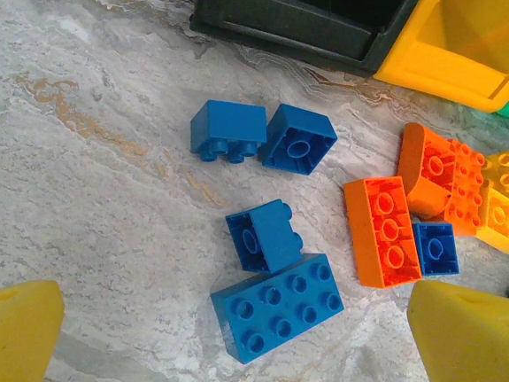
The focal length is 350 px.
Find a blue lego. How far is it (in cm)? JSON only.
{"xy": [224, 128], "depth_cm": 16.9}
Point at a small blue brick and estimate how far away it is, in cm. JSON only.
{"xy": [433, 237], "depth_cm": 21.9}
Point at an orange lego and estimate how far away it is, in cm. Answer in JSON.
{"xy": [376, 200], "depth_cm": 20.9}
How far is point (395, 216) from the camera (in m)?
0.22
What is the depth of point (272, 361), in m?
0.18
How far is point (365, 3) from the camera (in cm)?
21.9
